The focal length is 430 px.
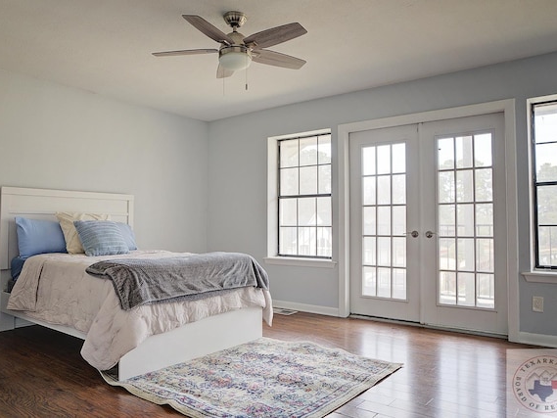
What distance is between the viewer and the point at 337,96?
16.3 feet

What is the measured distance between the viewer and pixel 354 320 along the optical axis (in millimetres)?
4618

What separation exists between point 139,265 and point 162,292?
0.24 metres

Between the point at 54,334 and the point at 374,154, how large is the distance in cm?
367

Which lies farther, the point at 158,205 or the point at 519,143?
the point at 158,205

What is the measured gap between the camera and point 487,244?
407cm

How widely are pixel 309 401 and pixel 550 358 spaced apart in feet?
6.83

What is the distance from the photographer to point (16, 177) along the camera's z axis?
4.13 metres

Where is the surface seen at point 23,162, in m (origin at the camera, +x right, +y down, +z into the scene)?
(-2.51, -0.45, 4.19)

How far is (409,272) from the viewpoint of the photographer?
4449 mm

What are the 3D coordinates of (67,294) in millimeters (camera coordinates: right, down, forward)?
(-1554, 626, 3146)

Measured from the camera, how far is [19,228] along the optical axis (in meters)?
3.91

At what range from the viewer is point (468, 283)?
4.13m

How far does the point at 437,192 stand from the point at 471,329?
1.33m

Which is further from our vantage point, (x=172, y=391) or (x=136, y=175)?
(x=136, y=175)

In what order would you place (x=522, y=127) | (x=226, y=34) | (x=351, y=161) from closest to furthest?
1. (x=226, y=34)
2. (x=522, y=127)
3. (x=351, y=161)

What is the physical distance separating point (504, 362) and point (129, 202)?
4064mm

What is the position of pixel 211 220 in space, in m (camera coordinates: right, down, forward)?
(-0.94, 0.16, 6.05)

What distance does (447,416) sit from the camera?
7.50 feet

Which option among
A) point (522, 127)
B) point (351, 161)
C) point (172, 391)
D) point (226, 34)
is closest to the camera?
point (172, 391)

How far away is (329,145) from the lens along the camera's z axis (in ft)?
17.0

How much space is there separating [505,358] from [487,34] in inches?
97.8
